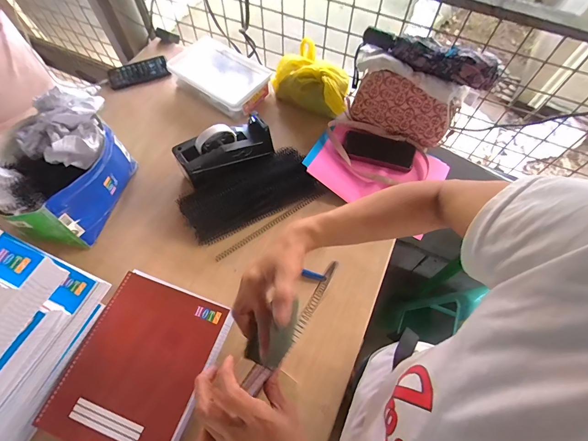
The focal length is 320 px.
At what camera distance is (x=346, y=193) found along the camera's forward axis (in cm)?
69.2

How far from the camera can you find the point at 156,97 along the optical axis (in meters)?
0.825

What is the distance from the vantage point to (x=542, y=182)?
0.856ft

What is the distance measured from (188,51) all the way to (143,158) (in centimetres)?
34.0

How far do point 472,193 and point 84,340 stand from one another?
628 millimetres

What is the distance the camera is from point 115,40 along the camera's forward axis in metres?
0.971

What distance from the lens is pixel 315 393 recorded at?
0.527 m

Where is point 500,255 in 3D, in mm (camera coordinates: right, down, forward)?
(161, 27, 248)

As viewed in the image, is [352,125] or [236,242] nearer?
[236,242]

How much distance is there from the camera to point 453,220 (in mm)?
398

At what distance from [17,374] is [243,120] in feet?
2.116

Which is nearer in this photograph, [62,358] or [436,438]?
[436,438]

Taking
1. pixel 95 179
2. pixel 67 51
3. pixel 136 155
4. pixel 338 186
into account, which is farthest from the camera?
pixel 67 51

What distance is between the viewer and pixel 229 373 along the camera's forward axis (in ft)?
0.982

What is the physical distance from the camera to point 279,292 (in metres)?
0.320

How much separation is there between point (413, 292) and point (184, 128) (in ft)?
3.841

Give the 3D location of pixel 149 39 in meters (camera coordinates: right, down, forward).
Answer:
(-0.445, -0.557, 0.977)

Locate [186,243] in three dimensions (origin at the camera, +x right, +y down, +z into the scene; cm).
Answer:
(-21.5, 4.6, 63.3)

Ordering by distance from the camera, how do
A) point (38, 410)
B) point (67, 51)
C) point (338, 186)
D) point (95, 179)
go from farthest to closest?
1. point (67, 51)
2. point (338, 186)
3. point (95, 179)
4. point (38, 410)

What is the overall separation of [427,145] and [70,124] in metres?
0.762

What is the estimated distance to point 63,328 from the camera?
1.536ft

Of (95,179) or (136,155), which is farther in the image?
(136,155)

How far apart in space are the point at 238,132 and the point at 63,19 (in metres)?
0.877
